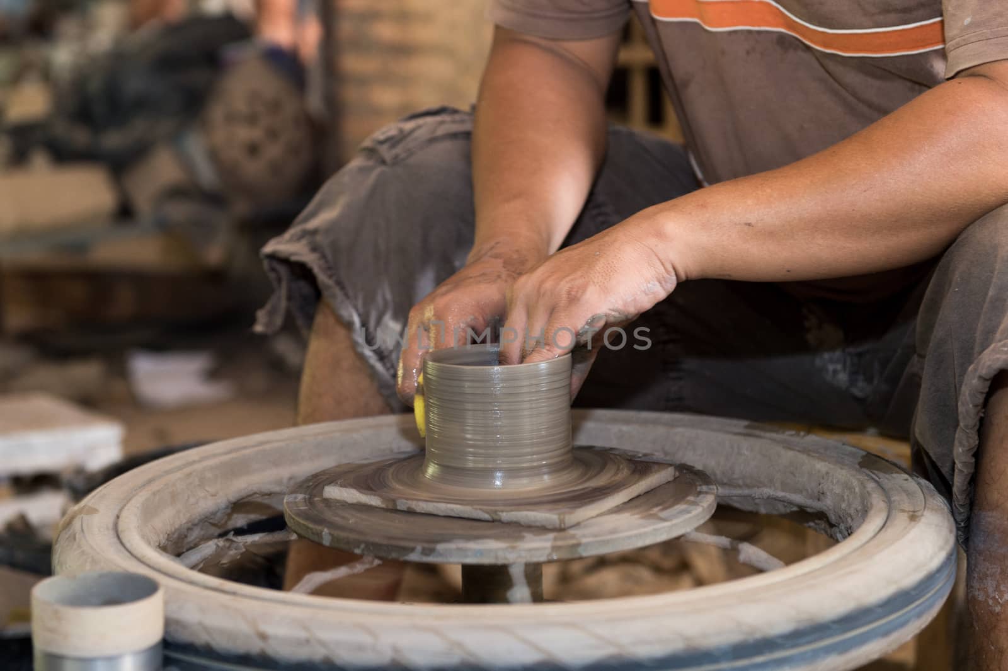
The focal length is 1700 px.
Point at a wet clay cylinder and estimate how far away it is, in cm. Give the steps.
Location: (496, 419)
Opposite edges: (424, 398), (571, 441)
Size in pixels = sqrt((571 - 424)^2 + (441 - 398)^2) = 153 px
True size ≈ 10.5 cm
Distance = focal length * true size / size in pixels = 1700 * 10.5 / 153 = 116.7 cm
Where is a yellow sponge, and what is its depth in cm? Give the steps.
Location: (419, 407)
Opposite edges: (421, 371), (421, 437)
Size in pixels = 437 - 371 = 66 px
True size ≈ 4.8 cm
Distance = focal length * true size / size in pixels = 1700 * 4.8 / 66 = 123.6 cm
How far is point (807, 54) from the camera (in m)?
1.384
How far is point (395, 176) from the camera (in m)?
1.473
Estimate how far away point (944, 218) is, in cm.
116.3
